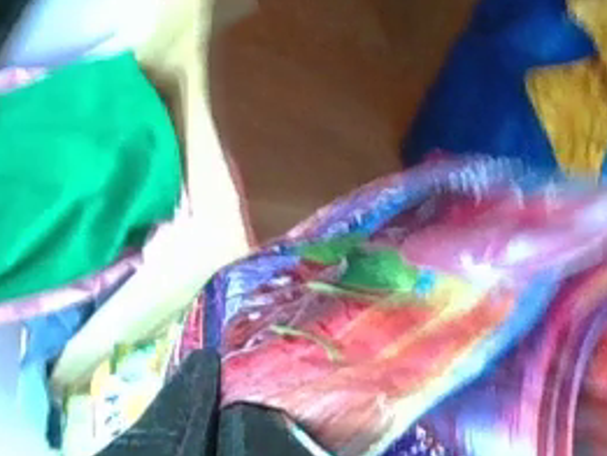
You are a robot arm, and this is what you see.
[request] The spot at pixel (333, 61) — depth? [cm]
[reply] 46.4 cm
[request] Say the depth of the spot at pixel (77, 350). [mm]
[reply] 757 mm
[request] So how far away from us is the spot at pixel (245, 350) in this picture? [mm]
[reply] 157 mm
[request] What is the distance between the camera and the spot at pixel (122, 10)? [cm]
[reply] 84.4 cm
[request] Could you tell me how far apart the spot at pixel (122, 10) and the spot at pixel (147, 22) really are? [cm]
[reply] 3.7 cm
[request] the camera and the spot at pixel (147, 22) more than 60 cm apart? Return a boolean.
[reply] True
